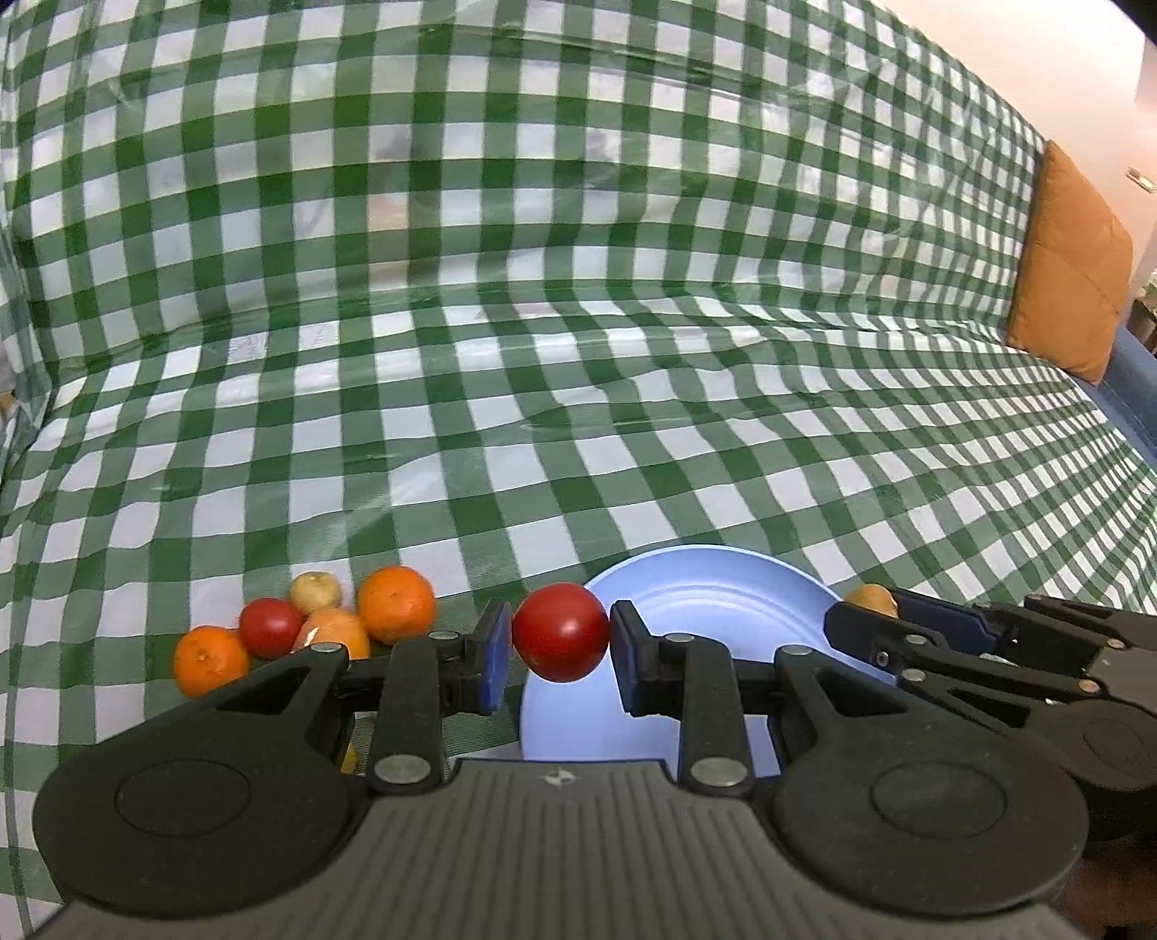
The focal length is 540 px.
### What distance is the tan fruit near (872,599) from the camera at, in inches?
7

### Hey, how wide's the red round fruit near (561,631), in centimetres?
3

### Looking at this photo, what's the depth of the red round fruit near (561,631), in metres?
0.14

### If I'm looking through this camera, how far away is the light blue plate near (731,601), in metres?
0.28

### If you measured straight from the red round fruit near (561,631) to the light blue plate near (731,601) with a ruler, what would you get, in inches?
7

